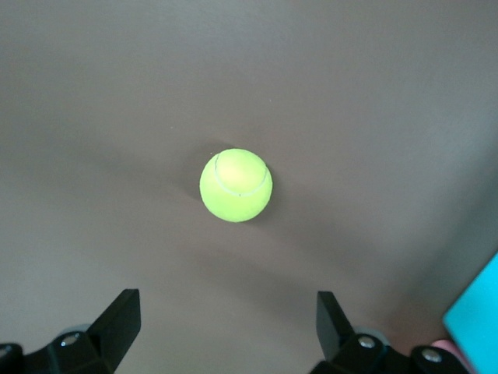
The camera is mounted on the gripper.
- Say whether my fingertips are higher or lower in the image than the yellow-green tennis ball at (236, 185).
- Lower.
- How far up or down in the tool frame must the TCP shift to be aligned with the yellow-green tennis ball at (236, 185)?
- 0.051 m up.
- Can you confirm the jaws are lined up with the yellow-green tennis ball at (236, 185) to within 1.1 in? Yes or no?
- No.
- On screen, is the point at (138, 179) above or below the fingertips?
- Above.
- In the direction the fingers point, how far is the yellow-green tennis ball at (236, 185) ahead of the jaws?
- 0.106 m forward.
